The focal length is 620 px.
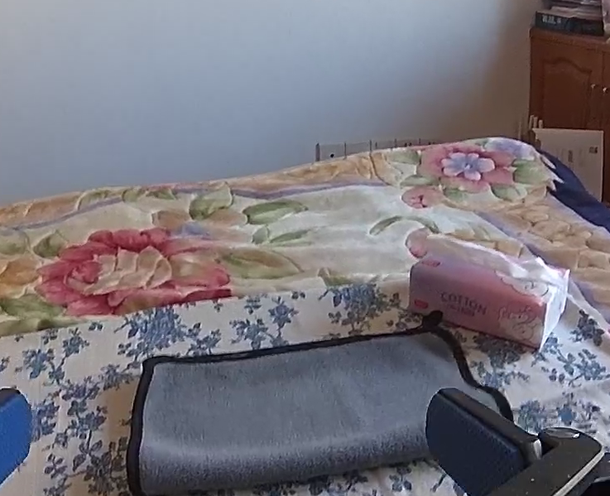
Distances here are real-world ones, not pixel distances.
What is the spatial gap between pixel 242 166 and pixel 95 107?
484 mm

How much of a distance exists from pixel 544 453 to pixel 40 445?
473 millimetres

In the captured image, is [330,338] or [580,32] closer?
[330,338]

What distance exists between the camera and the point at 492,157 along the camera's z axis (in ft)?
3.820

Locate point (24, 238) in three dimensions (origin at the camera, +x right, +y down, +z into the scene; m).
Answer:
(-0.450, -0.015, 0.922)

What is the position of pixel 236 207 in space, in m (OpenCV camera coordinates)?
(-0.113, -0.067, 1.018)

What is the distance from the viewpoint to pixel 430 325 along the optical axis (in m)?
0.627

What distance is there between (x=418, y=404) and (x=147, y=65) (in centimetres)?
147.8

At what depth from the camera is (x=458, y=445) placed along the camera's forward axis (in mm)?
124

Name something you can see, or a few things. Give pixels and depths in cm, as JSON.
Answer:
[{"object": "floral blanket", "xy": [145, 258], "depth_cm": 87.0}, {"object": "blue-flowered white cloth", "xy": [79, 358], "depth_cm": 60.3}, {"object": "pink tissue pack", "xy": [488, 300], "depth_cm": 60.8}, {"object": "grey towel", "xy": [294, 411], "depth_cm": 50.8}]

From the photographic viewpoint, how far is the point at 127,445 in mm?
476

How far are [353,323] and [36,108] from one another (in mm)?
1398

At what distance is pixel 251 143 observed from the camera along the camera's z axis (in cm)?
187.1

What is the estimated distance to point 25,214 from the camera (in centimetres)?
100.4

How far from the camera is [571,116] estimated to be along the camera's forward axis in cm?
181.2

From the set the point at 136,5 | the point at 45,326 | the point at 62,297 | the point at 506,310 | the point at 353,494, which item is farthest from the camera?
the point at 136,5

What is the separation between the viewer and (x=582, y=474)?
84 mm

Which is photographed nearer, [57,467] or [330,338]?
[57,467]
